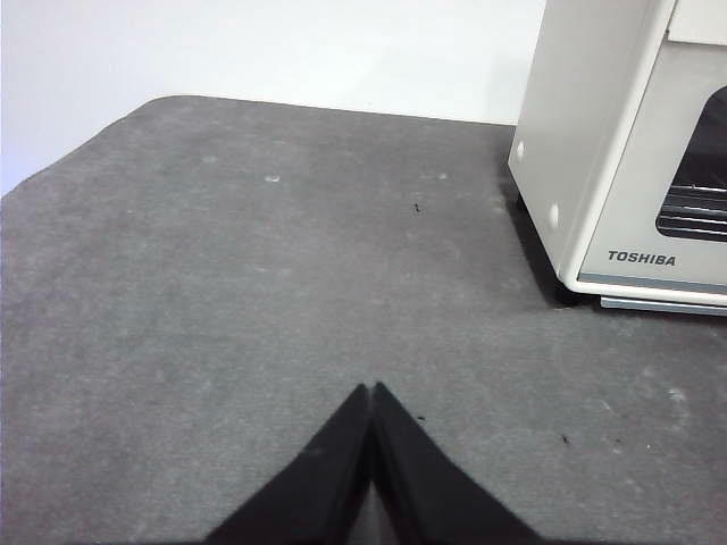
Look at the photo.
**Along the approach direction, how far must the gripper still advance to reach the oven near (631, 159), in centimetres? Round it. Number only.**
18

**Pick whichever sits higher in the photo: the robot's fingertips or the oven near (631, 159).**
the oven near (631, 159)

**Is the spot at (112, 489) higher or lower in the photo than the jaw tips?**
lower

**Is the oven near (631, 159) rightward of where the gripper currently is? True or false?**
true

